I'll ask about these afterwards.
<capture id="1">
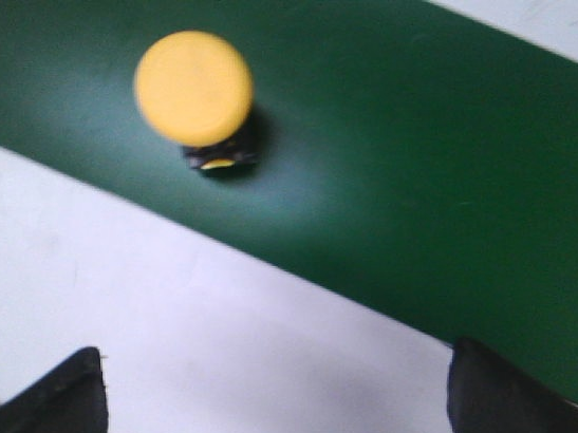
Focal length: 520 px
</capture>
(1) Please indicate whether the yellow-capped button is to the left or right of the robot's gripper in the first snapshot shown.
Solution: Left
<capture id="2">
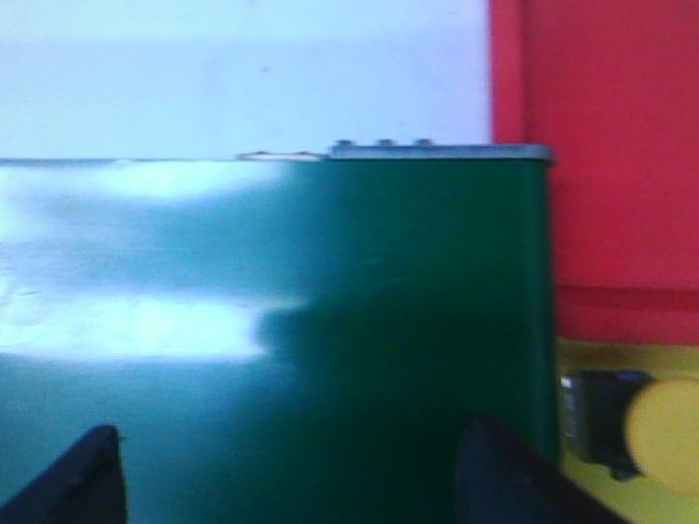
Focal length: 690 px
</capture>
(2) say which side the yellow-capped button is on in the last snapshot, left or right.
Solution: Right
